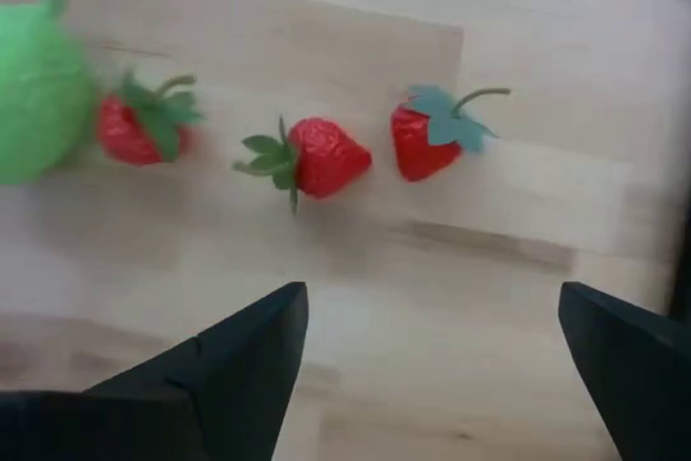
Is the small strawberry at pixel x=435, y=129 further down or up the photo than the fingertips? In the photo, the small strawberry at pixel x=435, y=129 appears further up.
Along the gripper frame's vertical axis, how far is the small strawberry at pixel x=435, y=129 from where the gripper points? It's 3.6 centimeters up.
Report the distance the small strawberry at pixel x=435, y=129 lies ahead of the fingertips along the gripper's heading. Around 6.5 centimeters to go.
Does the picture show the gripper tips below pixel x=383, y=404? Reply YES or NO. NO.
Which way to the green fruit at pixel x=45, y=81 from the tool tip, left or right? Left, as far as I can tell.
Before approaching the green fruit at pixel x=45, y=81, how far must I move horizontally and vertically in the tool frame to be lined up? Shift 14.3 centimeters left and 5.4 centimeters up.
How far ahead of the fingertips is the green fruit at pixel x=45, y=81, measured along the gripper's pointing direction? That'd be 6.5 centimeters.
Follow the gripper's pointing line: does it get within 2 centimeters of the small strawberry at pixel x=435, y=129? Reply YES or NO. NO
